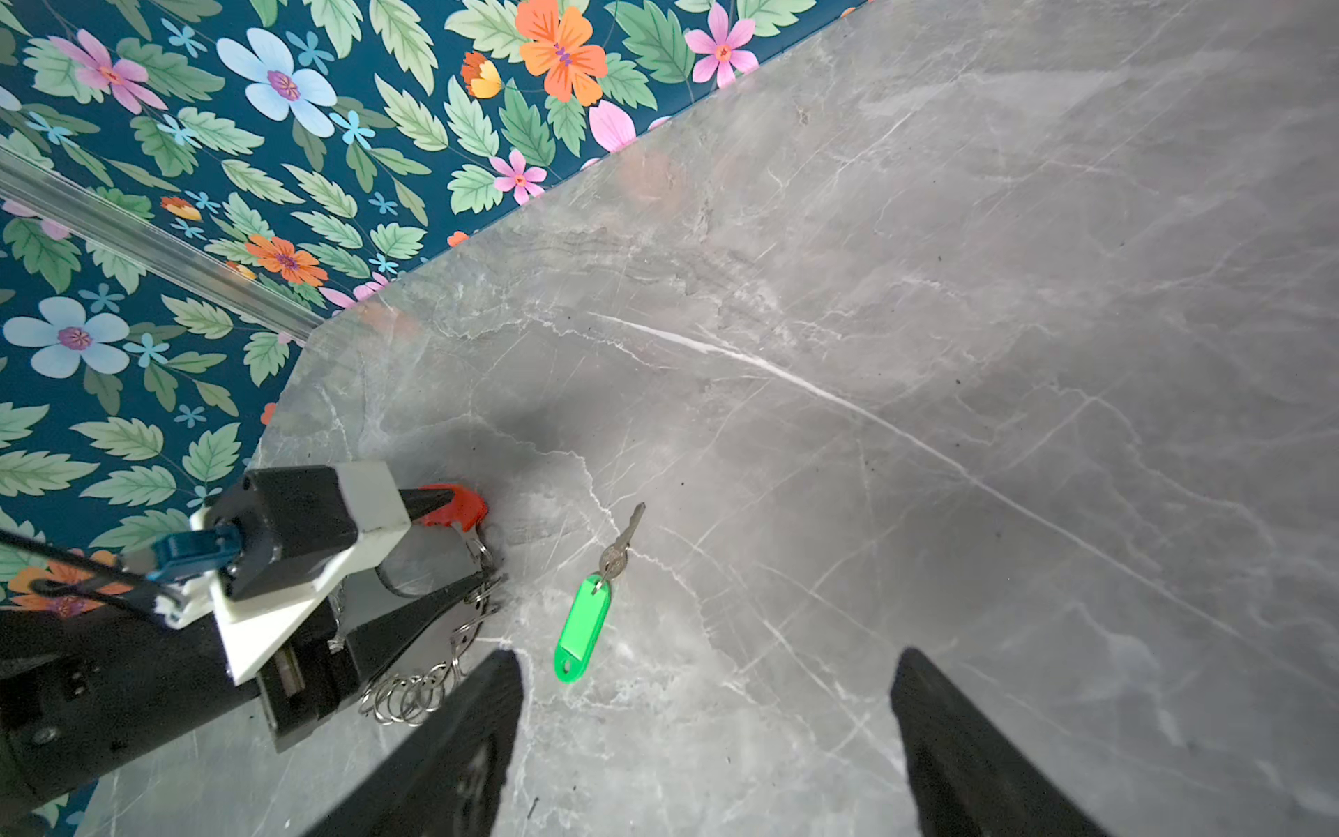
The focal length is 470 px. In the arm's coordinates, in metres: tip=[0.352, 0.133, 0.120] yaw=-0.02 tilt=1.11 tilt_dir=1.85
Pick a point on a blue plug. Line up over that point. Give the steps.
Blue plug: at (192, 546)
Spot straight below the gripper: (847, 690)
Error right in the picture ≈ -0.175 m
Error up in the picture ≈ 0.041 m
Picture right, in the arm's axes = (cos(yaw), sin(yaw)) = (cos(-0.02), sin(-0.02)) = (1.000, -0.020)
Picture up, in the arm's axes = (-sin(yaw), cos(yaw)) = (0.020, 1.000)
Move = error right * picture right + error up * picture up = -0.175 * (1.000, -0.020) + 0.041 * (0.020, 1.000) = (-0.174, 0.044) m
Goal = tip + move = (0.352, 0.133) + (-0.174, 0.044) = (0.178, 0.177) m
Length of the move = sqrt((-0.174)^2 + 0.044^2) = 0.179 m
Lined up before moving (within 0.02 m)? 0.179 >= 0.02, so no
